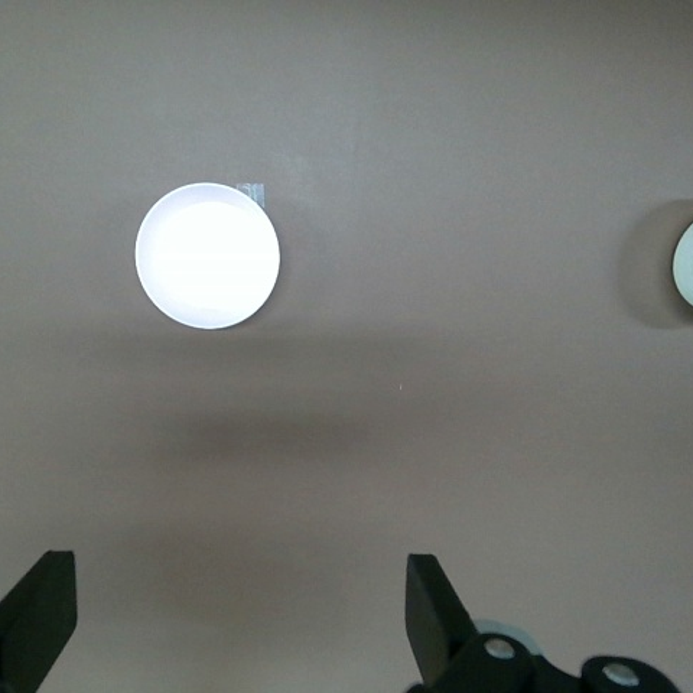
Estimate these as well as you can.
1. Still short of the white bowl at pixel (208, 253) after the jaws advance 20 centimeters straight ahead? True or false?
true
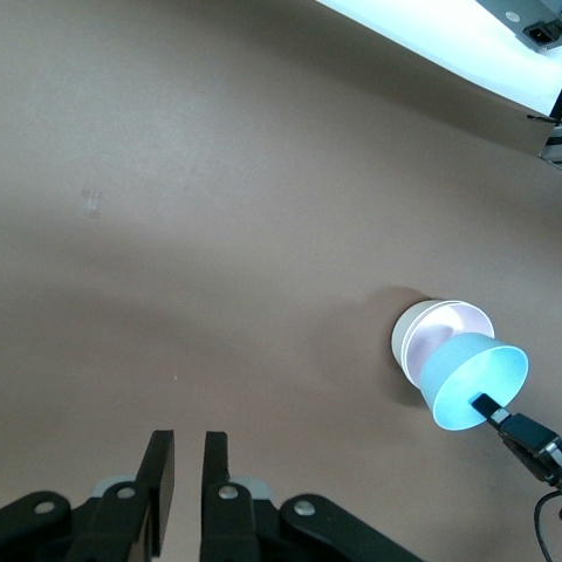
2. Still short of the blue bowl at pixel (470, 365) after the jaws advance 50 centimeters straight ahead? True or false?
false
